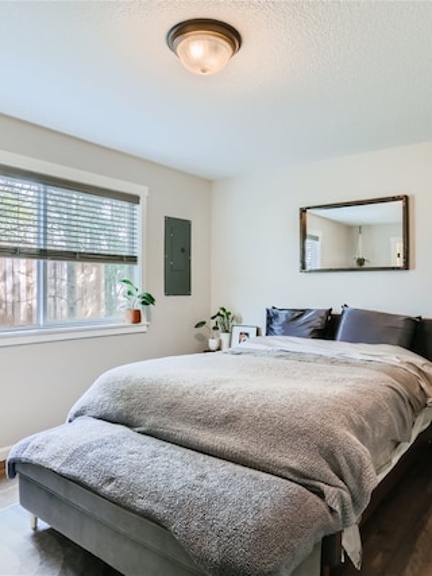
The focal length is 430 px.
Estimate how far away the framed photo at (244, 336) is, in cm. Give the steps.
Edge pixels: (230, 335), (257, 335)
True span ≈ 27.3 cm
Apparent span = 257 - 230 = 27 px
Depth = focal length × true span / apparent span = 430 × 27.3 / 27 = 434.8 cm
